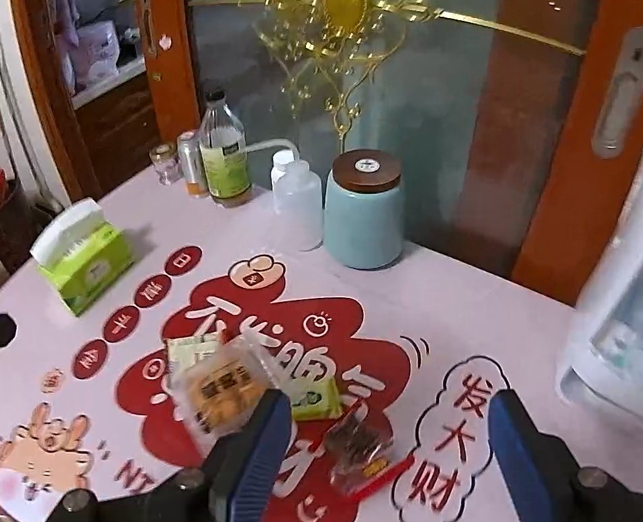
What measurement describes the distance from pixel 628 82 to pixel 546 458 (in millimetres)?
424

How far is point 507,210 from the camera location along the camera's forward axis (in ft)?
1.714

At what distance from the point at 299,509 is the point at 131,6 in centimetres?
181.9

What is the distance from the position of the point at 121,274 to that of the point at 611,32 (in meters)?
0.710

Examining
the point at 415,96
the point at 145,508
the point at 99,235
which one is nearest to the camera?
the point at 145,508

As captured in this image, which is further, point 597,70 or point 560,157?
point 560,157

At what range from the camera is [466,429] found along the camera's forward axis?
0.389m

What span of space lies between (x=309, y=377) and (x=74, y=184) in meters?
1.304

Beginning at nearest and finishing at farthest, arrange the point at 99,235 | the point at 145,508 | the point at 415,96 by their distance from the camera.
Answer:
the point at 145,508 < the point at 415,96 < the point at 99,235

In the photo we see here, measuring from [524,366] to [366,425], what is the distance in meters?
0.207

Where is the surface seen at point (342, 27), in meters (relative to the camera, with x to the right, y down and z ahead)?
(0.016, -0.307, 0.477)

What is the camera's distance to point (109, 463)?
0.378 meters

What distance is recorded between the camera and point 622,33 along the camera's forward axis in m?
0.283

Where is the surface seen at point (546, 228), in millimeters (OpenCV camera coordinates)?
(293, -47, 479)

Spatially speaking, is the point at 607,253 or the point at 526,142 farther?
the point at 526,142

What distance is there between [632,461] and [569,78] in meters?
0.449

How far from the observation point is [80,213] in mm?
531

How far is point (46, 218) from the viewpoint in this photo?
56.92 inches

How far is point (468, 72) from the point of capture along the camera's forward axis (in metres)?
0.439

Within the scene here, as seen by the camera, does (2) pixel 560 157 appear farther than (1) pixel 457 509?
Yes

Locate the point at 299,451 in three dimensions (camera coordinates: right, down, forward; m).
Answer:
(-0.028, 0.193, 0.388)

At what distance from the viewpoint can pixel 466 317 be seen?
495mm

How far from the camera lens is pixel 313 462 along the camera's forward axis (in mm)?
378
